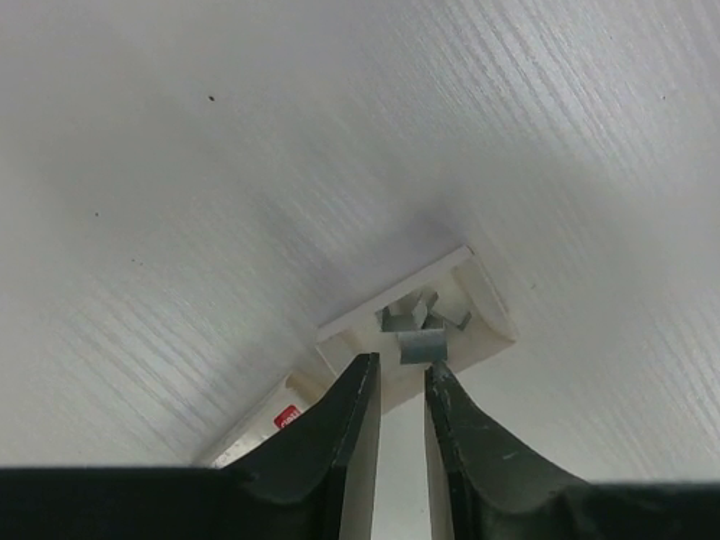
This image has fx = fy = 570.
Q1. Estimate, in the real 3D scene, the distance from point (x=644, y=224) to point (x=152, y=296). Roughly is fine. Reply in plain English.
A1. The distance separating point (x=644, y=224) and point (x=152, y=296) is roughly 6 in.

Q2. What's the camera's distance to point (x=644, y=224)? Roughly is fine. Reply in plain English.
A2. Point (x=644, y=224) appears at a camera distance of 7 in.

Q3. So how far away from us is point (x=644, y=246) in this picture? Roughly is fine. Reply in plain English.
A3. Point (x=644, y=246) appears at a camera distance of 7 in.

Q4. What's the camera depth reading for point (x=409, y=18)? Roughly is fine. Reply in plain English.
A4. Point (x=409, y=18) appears at a camera distance of 6 in.

